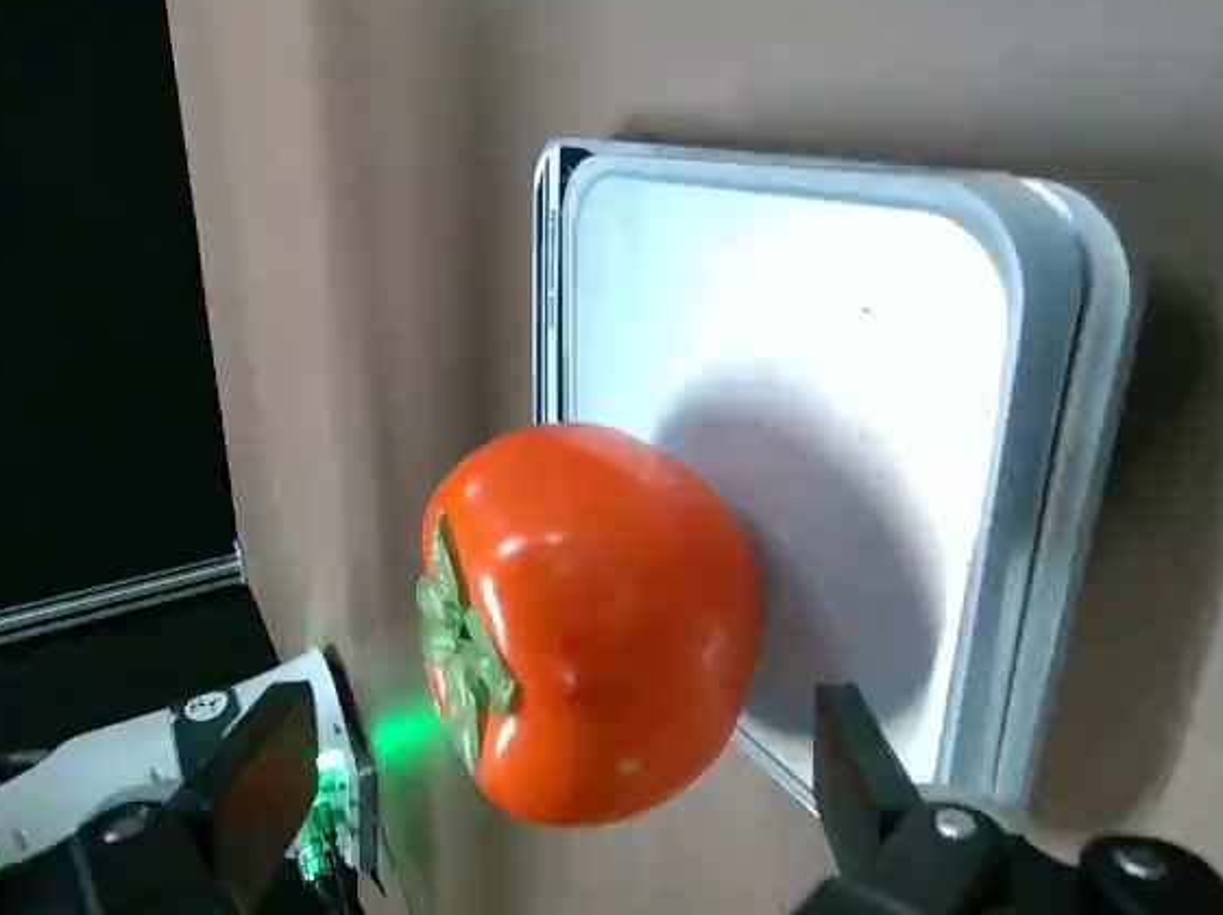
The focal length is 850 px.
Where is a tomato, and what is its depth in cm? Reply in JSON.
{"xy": [591, 619], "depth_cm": 16.2}
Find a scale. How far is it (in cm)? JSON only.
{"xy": [831, 371], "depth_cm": 17.2}
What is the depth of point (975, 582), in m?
0.15
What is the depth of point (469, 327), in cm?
42.0
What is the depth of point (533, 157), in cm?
33.8
